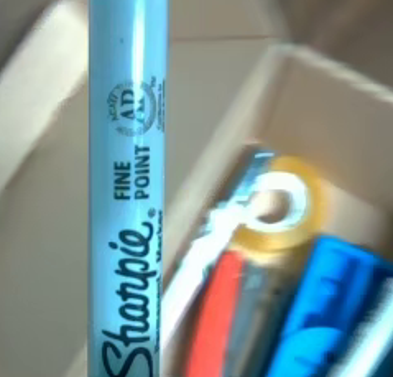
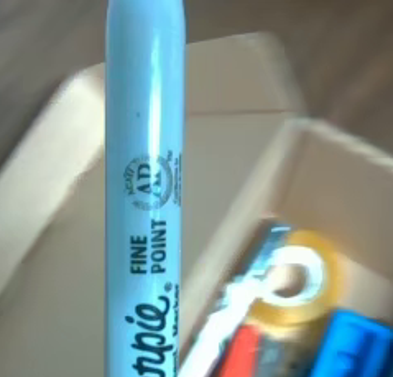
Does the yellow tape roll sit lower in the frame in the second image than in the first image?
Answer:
Yes.
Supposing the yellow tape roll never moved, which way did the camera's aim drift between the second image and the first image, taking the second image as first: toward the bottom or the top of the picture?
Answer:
The bottom.
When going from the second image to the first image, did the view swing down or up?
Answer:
Down.
